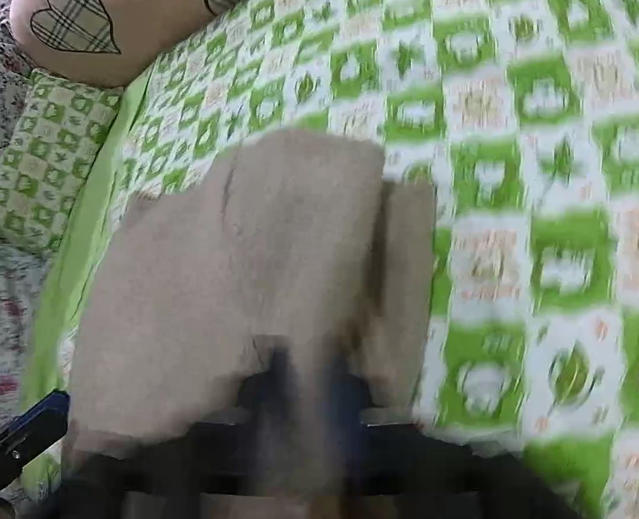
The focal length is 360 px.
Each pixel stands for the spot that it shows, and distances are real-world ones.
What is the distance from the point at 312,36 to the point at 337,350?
0.867 ft

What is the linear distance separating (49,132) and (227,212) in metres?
0.586

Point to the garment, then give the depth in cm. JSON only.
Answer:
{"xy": [245, 265], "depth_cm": 15.6}

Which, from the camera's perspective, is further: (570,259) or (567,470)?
(570,259)

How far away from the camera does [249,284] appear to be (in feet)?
0.498

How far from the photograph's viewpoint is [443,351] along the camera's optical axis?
0.146 meters

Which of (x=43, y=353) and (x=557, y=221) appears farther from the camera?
(x=43, y=353)

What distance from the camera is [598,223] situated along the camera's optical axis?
122 millimetres

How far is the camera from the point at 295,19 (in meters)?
0.290

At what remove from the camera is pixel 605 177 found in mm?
125

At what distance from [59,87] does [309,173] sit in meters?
0.655

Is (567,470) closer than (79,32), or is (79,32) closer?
(567,470)

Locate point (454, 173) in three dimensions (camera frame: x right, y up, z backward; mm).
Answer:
(69, 44, -174)

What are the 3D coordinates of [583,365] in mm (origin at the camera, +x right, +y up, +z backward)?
(102, -41, -108)

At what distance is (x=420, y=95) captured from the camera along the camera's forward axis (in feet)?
0.658

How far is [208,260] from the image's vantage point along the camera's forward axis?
6.68 inches

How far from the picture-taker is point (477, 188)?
0.165 m

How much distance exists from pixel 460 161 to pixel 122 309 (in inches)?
8.15
